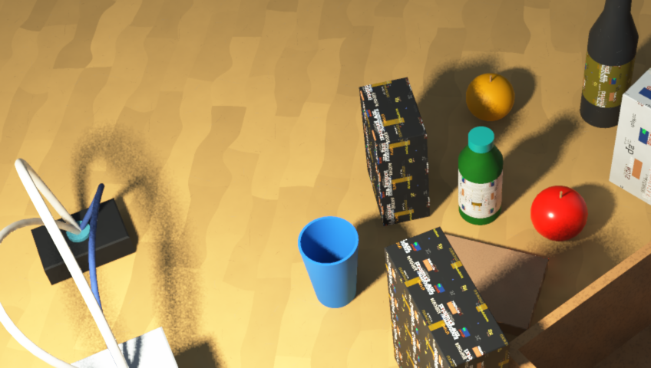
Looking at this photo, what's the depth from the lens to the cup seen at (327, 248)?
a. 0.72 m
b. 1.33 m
b
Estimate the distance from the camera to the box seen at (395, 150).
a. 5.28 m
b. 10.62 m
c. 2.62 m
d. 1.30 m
d
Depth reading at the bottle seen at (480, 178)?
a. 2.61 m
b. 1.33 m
b
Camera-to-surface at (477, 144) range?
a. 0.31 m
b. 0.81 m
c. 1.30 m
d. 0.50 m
c
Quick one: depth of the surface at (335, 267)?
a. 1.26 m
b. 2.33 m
a
